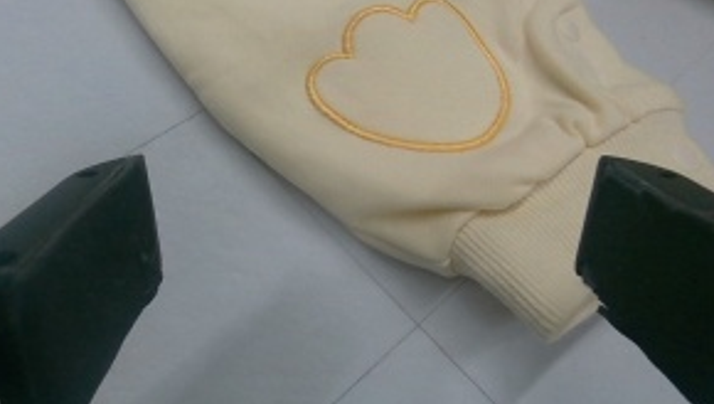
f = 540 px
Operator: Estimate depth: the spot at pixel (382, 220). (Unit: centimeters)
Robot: Close to 14.2 cm.
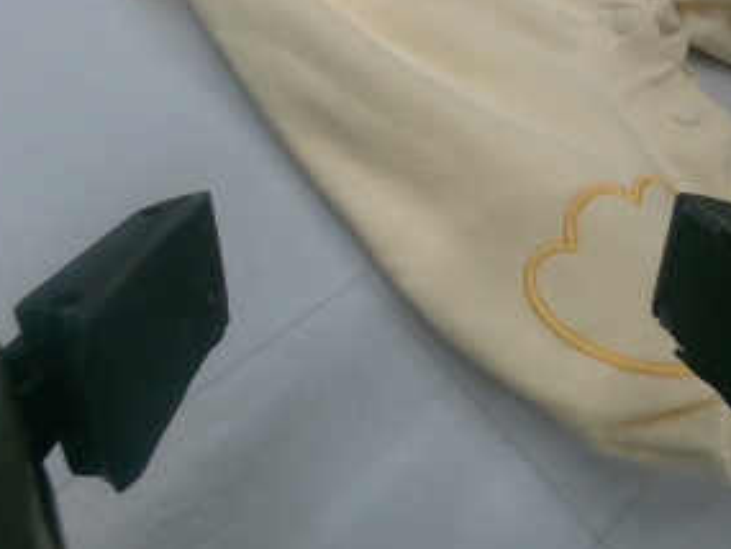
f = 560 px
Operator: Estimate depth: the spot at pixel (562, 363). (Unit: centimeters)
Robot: Close to 14.2 cm.
